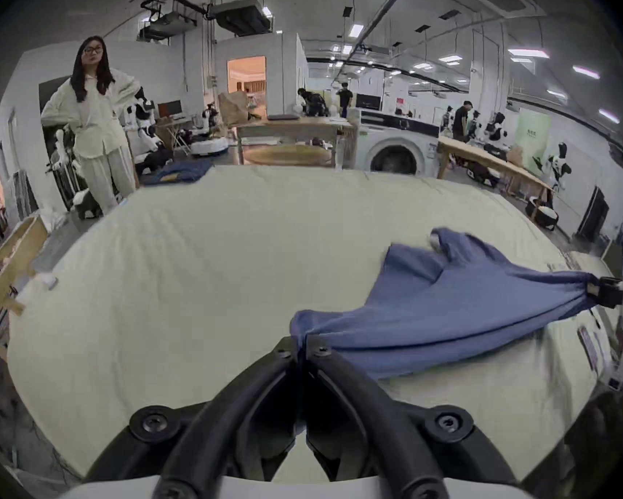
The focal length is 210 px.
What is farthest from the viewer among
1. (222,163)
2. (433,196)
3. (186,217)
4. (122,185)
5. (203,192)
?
(222,163)

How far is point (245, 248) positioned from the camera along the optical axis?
409 millimetres

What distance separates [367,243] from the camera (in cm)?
44.8

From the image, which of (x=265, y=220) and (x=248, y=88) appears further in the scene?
(x=248, y=88)

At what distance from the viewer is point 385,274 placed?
0.37 metres

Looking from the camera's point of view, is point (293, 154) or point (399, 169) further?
point (293, 154)

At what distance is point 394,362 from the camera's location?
0.22 m

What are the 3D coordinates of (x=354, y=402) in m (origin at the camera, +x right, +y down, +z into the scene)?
(0.017, 0.058, 0.064)

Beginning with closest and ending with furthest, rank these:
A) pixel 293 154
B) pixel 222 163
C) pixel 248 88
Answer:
pixel 293 154 → pixel 222 163 → pixel 248 88

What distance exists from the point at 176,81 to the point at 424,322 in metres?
6.53

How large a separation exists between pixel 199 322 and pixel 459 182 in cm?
410.8

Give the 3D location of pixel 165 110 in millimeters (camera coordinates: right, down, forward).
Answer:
(-3203, -3140, 3160)

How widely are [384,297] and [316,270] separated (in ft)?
0.42

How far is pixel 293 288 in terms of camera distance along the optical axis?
33.7 centimetres

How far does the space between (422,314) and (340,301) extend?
0.13 m

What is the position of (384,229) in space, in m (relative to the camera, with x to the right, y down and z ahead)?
(0.182, -0.049, 0.499)

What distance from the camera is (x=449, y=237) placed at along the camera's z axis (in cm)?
42.1

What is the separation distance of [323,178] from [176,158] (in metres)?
3.83

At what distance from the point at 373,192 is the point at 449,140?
1.36 m

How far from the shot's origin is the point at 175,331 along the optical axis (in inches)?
9.85

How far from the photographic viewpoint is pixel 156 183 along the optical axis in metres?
0.66

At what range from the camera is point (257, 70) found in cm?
450.9

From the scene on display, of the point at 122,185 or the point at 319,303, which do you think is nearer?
the point at 319,303
